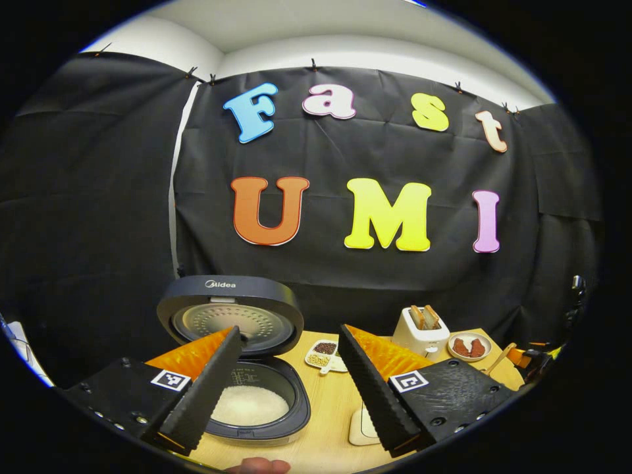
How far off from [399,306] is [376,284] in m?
0.149

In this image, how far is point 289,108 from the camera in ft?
2.456

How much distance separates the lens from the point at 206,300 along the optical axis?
0.213m

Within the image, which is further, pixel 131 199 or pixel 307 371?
pixel 131 199

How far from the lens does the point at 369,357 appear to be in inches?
3.76

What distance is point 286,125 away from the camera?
759 mm

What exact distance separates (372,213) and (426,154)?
0.374 meters

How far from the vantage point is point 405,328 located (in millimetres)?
504

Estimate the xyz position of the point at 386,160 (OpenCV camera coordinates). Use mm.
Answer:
(276, -335, 733)

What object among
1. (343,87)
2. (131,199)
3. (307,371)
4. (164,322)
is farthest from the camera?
(343,87)

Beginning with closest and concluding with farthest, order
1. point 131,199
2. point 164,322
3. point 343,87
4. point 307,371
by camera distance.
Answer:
point 164,322 < point 307,371 < point 131,199 < point 343,87

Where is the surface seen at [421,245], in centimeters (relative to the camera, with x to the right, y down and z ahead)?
(40.2, 3.7, 73.0)

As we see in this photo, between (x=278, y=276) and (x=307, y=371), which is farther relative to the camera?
(x=278, y=276)

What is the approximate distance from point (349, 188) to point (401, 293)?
49.6 centimetres

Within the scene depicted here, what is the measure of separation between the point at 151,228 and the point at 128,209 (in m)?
0.142

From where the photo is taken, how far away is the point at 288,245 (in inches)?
30.69

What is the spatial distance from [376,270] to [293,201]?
42.8 cm

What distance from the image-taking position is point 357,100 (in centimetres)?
71.4

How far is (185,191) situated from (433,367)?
38.52 inches

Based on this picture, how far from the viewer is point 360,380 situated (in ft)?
0.294

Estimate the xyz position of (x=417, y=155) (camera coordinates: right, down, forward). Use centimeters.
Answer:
(41.3, -36.6, 71.3)

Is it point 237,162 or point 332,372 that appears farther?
point 237,162

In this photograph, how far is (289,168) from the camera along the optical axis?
77.8 cm
